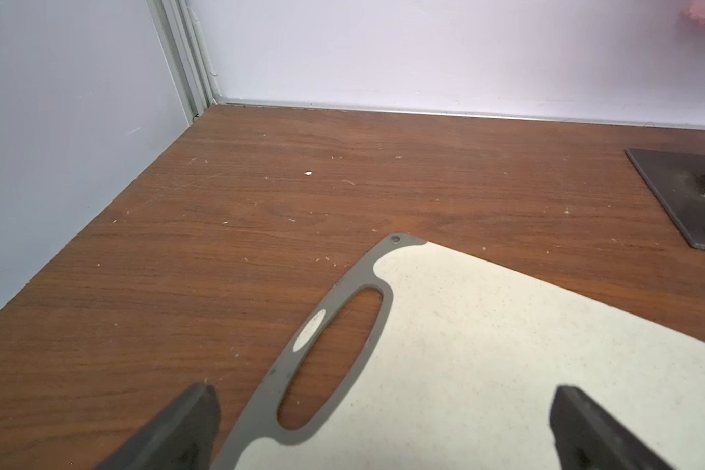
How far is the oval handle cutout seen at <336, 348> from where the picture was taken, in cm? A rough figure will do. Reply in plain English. The oval handle cutout seen at <336, 348> is at a depth of 20 cm.
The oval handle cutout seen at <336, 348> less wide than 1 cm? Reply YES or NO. NO
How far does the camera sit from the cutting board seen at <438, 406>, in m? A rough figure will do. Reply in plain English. The cutting board seen at <438, 406> lies at roughly 0.18 m from the camera.
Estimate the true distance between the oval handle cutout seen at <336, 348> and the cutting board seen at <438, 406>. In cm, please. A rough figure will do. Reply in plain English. Straight-line distance, the oval handle cutout seen at <336, 348> to the cutting board seen at <438, 406>: 6 cm.
